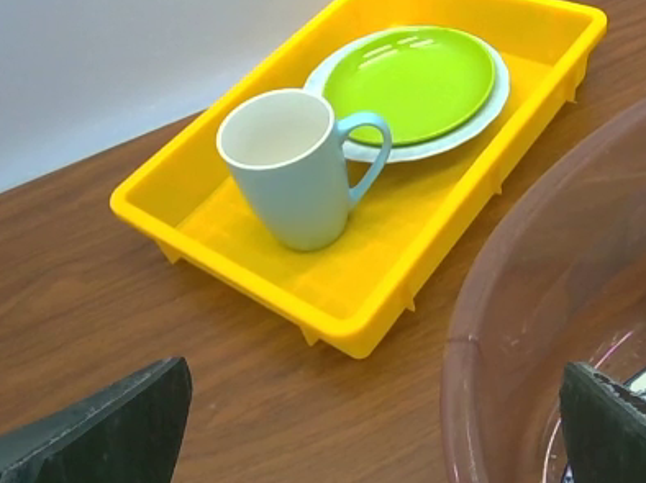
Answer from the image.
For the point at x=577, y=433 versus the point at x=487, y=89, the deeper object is the point at x=487, y=89.
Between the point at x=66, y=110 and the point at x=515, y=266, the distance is 51.7cm.
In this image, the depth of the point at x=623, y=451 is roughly 9.9cm.
